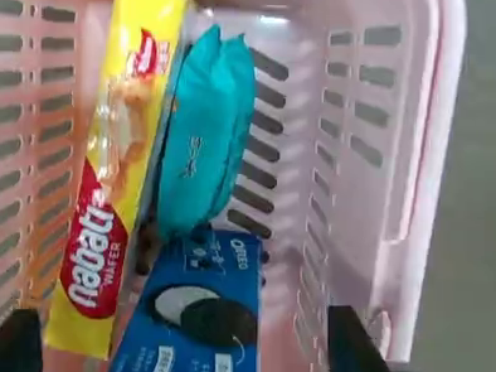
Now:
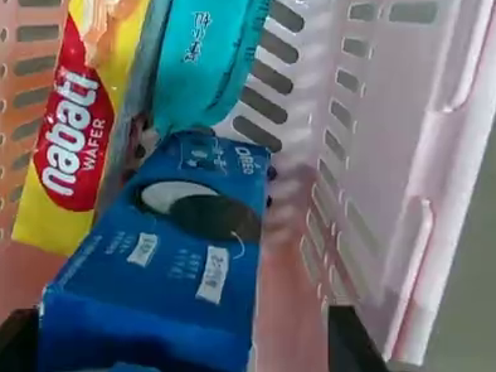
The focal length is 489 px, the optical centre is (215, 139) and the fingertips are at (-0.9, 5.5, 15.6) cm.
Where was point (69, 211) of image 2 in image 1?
[94, 319]
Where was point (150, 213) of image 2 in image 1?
[164, 324]
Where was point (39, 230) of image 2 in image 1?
[68, 336]
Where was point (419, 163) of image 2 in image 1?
[378, 281]
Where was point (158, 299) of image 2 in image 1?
out of view
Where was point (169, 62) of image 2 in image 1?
[169, 177]
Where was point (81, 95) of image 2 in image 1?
[100, 224]
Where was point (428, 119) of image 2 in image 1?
[381, 247]
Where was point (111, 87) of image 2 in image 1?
[124, 216]
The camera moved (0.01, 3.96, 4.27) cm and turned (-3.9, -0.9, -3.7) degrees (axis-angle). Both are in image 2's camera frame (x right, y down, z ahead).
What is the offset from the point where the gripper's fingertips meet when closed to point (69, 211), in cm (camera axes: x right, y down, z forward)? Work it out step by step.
In image 1: (94, 319)
Lens distortion: small
Without the rotation = (94, 319) rotated by (3.9, 0.9, 3.7) degrees = (95, 274)
Disparity in y = 274 - 211 = 63 px
Pixels from centre = 274 - 139 = 135 px
Depth = (focal length * move down - pixels from centre * move ahead) / disparity = (489 * 3.96 - 135 * 4.27) / 63 = (1936.44 - 576.45) / 63 = 1359.99 / 63 = 21.6 cm
Right of the camera = (x - centre x) * depth / focal length = (69 - 215) * 21.6 / 489 = -6.4 cm
Down from the camera = (y - centre y) * depth / focal length = (211 - 139) * 21.6 / 489 = 3.2 cm
Offset = (right, down, depth) - fingertips = (-6.4, 3.2, 21.6) - (-0.9, 5.5, 15.6) = (-5.5, -2.3, 6.0) cm
Would the fingertips close on that exact spot? no
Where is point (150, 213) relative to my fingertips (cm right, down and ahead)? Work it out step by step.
In image 1: (164, 324)
Lens distortion: small
Without the rotation = (164, 324) rotated by (3.9, 0.9, 3.7) degrees = (162, 283)
Disparity in y = 283 - 213 = 70 px
Pixels from centre = 283 - 139 = 144 px
Depth = (focal length * move down - pixels from centre * move ahead) / disparity = (489 * 3.96 - 144 * 4.27) / 70 = (1936.44 - 614.88) / 70 = 1321.56 / 70 = 18.9 cm
Right of the camera = (x - centre x) * depth / focal length = (150 - 215) * 18.9 / 489 = -2.5 cm
Down from the camera = (y - centre y) * depth / focal length = (213 - 139) * 18.9 / 489 = 2.9 cm
Offset = (right, down, depth) - fingertips = (-2.5, 2.9, 18.9) - (-0.9, 5.5, 15.6) = (-1.6, -2.6, 3.3) cm
Would the fingertips close on that exact spot? no
